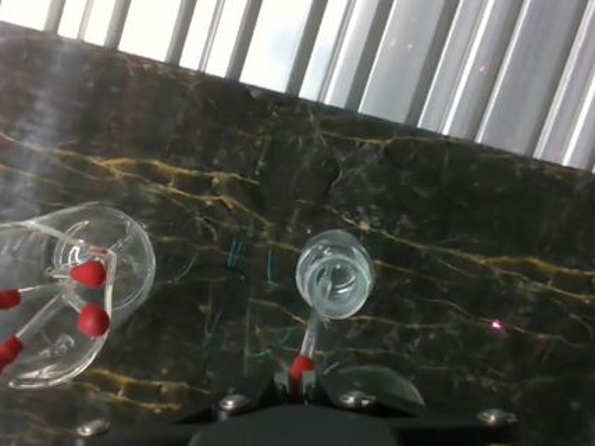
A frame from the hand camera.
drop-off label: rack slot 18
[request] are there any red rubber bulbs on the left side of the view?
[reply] yes, several
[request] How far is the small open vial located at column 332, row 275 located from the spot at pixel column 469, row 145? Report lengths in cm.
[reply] approx. 13.0 centimeters
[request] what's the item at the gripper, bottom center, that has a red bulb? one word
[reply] dropper
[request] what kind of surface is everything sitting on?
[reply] dark marble-look surface with gold veins
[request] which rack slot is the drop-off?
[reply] slot 18
